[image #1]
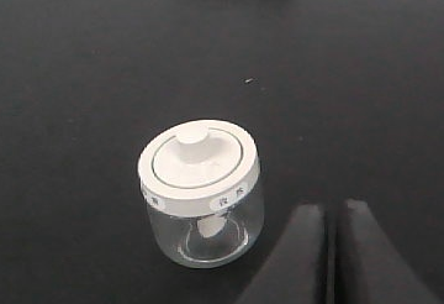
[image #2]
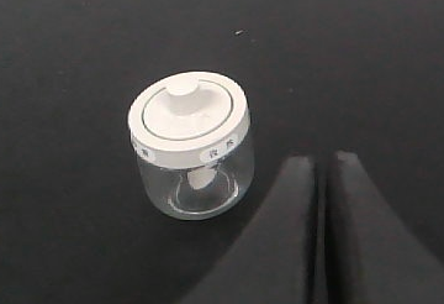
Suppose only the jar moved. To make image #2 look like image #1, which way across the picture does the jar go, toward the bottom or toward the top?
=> toward the bottom
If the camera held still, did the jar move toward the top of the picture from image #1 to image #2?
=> yes
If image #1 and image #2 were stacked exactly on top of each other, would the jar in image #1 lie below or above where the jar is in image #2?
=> below
